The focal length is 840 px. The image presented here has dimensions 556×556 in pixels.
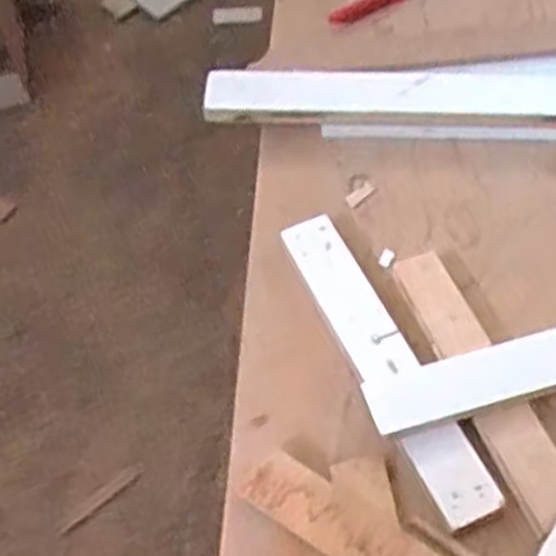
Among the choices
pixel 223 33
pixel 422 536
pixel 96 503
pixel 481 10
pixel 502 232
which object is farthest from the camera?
pixel 223 33

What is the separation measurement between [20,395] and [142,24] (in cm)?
89.9

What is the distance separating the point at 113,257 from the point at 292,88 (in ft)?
2.912

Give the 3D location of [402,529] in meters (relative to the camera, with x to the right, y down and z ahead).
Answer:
(0.089, 0.180, 0.603)

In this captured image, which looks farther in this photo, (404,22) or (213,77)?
(404,22)

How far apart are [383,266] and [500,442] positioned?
0.184 m

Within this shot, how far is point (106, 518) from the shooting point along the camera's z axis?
139.5cm

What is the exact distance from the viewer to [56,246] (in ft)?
5.497

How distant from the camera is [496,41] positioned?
85.7cm

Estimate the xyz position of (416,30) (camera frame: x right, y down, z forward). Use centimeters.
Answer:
(14.6, -26.0, 87.7)

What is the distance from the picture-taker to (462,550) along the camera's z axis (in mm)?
609

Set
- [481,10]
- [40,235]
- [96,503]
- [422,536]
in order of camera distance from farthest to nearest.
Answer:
1. [40,235]
2. [96,503]
3. [481,10]
4. [422,536]

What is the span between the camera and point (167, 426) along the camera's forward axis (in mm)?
1444

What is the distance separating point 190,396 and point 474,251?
0.830 metres

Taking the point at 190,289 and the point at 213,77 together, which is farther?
the point at 190,289

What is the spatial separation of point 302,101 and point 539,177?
0.230m

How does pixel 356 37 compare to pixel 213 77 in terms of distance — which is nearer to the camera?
pixel 213 77

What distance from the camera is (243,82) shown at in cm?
80.0

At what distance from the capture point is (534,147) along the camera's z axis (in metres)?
0.782

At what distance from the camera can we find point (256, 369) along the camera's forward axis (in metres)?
0.693

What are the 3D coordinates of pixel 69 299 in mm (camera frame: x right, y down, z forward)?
(-398, 40, 1606)

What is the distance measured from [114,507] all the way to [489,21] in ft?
3.194

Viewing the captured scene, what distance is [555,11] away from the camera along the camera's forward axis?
33.80 inches
